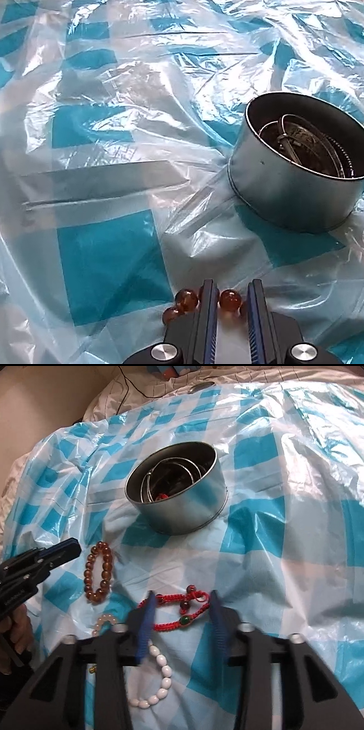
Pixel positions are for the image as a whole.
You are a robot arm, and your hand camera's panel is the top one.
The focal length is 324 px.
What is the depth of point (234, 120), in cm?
25.7
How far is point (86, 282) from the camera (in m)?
0.154
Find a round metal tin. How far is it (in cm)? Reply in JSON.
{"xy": [282, 203], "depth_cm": 19.2}
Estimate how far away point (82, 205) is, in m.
0.171
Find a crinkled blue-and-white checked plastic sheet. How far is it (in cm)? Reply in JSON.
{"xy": [105, 265], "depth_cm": 16.0}
